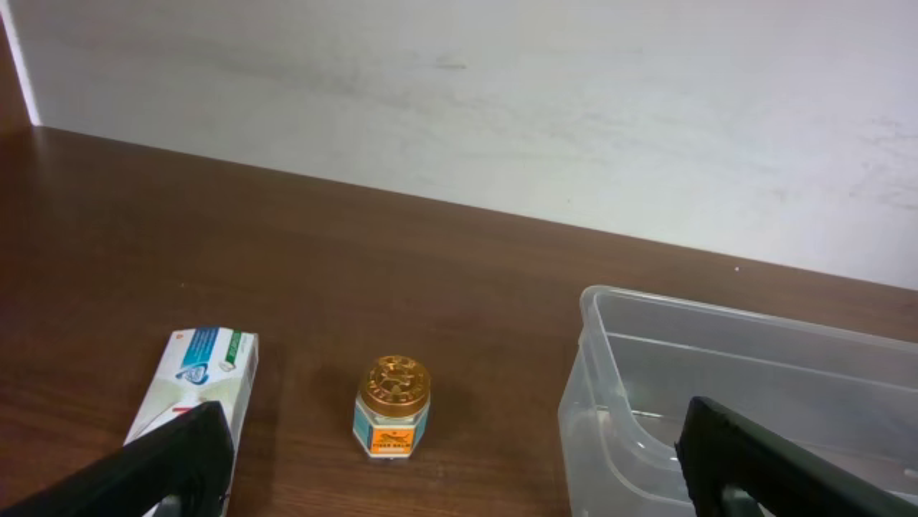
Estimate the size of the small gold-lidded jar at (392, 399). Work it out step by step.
Physical span ≈ 5.8 cm
Endpoints: (386, 457), (398, 357)
Span in pixels = √((398 - 386)² + (457 - 357)²) = 101 px
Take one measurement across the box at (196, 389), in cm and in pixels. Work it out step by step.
Physical span ≈ 5.2 cm
Endpoints: (153, 380), (247, 401)
Span in pixels = √((247 - 153)² + (401 - 380)²) = 96 px
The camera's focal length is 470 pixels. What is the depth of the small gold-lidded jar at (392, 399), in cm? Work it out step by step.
Distance = focal length × physical span / span in pixels = 470 × 5.8 / 101 = 27.0 cm
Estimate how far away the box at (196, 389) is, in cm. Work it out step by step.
Distance = focal length × physical span / span in pixels = 470 × 5.2 / 96 = 25.5 cm
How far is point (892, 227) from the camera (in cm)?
61.8
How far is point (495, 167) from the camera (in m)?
0.60
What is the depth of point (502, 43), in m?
0.53
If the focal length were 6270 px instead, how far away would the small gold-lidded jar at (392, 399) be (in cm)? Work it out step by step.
Distance = focal length × physical span / span in pixels = 6270 × 5.8 / 101 = 360.1 cm
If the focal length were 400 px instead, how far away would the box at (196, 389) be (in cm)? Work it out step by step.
Distance = focal length × physical span / span in pixels = 400 × 5.2 / 96 = 21.7 cm
